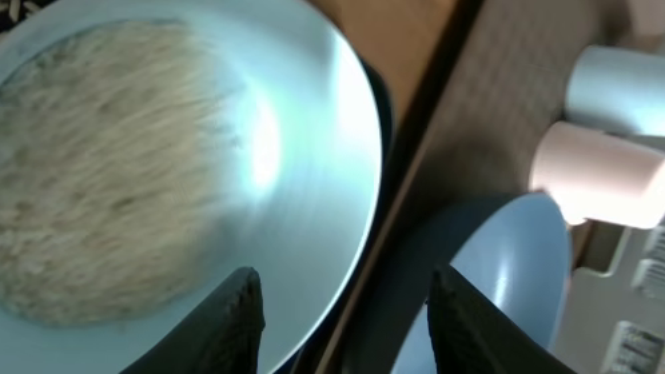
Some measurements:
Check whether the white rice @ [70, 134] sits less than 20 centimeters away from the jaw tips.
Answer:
yes
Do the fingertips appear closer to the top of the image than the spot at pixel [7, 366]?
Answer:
yes
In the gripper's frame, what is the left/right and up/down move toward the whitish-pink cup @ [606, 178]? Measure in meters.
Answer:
right by 0.193 meters, down by 0.096 meters
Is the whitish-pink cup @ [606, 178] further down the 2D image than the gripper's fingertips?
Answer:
no
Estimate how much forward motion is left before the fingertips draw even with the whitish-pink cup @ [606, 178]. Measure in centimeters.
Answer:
19.9 centimeters
